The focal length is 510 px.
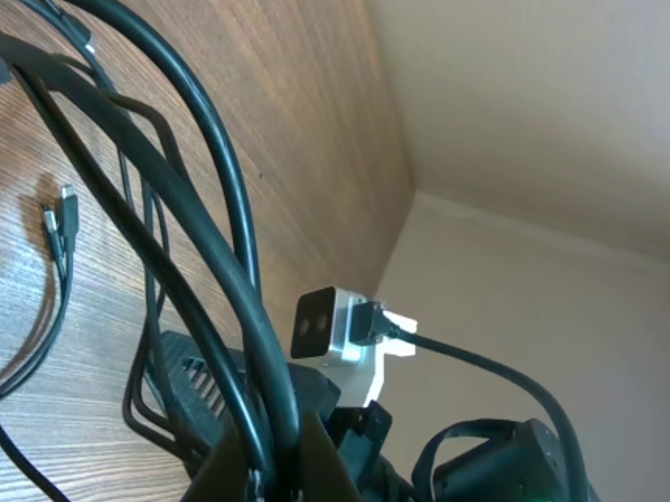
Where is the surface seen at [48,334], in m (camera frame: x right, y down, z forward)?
(-0.180, 0.053, 0.298)

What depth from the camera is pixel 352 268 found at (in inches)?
32.16

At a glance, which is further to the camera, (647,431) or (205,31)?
(647,431)

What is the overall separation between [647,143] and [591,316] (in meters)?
0.348

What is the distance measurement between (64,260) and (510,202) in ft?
2.540

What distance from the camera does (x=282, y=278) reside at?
0.591 meters

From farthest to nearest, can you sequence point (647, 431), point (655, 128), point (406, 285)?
point (406, 285) > point (647, 431) > point (655, 128)

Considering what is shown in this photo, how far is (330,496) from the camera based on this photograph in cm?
6.2

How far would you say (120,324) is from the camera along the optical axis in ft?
1.175

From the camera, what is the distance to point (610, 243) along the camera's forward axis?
0.900m

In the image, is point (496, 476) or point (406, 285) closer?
point (496, 476)

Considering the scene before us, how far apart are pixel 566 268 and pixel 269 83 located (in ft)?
2.235

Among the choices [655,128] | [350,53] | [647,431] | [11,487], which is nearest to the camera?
[11,487]

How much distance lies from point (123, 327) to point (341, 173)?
36.8 centimetres

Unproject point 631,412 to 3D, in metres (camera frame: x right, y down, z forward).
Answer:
(0.459, 0.252, 0.831)

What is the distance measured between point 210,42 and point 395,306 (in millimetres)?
705

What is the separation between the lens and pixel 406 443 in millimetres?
901

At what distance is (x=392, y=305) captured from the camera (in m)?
0.983

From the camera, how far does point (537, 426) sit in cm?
25.4

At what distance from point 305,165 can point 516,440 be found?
375 millimetres

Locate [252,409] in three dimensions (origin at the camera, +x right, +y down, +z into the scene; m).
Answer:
(-0.013, 0.026, 0.080)

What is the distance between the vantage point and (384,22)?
0.603 meters

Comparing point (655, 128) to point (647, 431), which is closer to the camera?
point (655, 128)
